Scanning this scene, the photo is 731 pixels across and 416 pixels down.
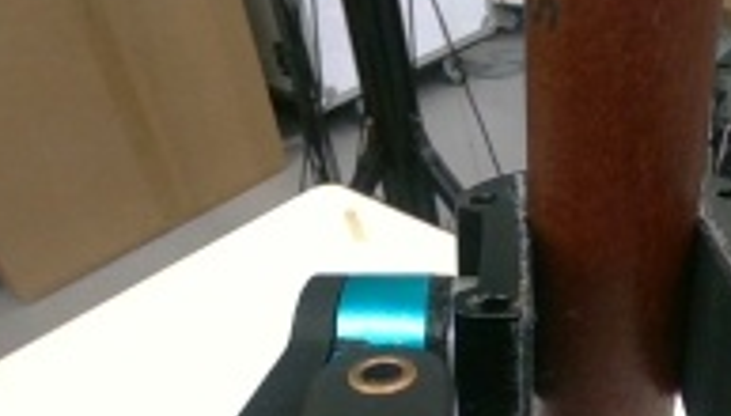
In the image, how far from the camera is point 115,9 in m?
1.960

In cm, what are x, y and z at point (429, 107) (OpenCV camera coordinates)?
(20.6, -31.1, 256.3)

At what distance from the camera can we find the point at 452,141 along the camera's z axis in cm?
235.1

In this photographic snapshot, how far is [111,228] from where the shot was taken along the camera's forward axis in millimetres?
2098

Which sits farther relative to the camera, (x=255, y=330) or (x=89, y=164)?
(x=89, y=164)

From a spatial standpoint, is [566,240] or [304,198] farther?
[304,198]

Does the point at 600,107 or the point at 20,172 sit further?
the point at 20,172

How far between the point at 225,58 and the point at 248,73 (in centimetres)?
7.7

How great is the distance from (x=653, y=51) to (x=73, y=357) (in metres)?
0.680

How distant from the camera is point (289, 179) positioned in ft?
7.690

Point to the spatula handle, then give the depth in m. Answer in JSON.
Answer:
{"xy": [634, 43], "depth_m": 0.074}

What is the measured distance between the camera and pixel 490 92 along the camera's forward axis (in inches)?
101.62

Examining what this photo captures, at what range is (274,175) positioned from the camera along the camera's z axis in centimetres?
236.2

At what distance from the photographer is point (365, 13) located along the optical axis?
1.504 m

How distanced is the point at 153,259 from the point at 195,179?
0.762 ft

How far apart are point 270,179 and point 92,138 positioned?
50.1 centimetres

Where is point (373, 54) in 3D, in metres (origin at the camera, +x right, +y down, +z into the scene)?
(0.020, -0.284, 1.547)

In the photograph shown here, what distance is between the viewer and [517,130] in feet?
7.691
